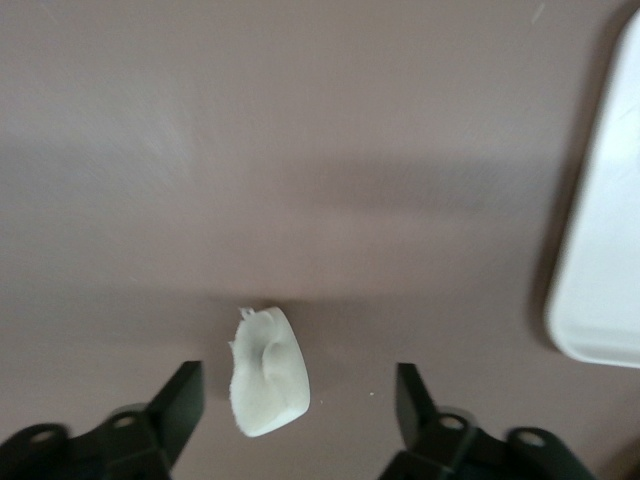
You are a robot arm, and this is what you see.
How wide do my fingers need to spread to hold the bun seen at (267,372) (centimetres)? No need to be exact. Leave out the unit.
4
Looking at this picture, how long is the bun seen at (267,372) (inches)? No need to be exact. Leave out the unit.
3
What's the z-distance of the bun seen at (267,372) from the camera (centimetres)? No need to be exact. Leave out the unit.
21
